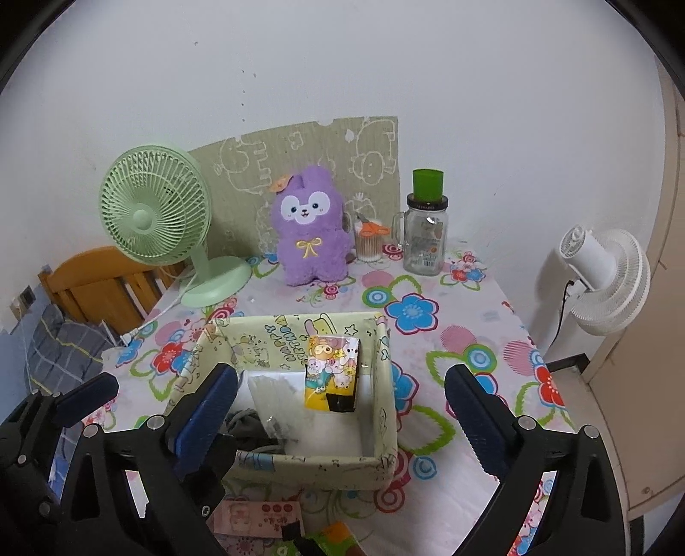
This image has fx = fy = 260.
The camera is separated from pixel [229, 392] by 10 cm.
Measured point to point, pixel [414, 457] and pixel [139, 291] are 83 cm apart.
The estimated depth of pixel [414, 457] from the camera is 22 cm.
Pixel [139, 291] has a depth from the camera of 64 cm.
